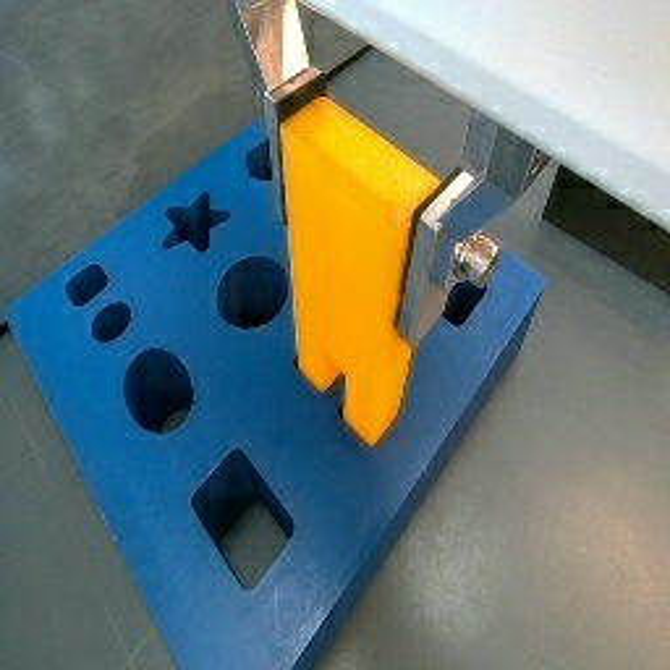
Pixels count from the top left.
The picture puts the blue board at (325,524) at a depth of 7 in.
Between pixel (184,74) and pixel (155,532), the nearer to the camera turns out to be pixel (155,532).
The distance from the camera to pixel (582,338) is 10 in.
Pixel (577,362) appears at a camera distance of 10 in.
